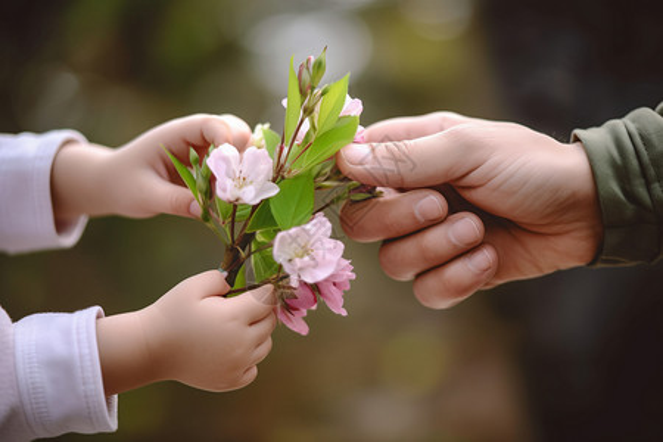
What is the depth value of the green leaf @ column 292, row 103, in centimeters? 44.8 cm.
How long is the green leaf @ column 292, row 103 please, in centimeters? 5.1 cm.
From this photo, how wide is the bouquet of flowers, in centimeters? 11.8 cm.
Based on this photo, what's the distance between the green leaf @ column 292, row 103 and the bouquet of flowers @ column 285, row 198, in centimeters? 5.7 cm.
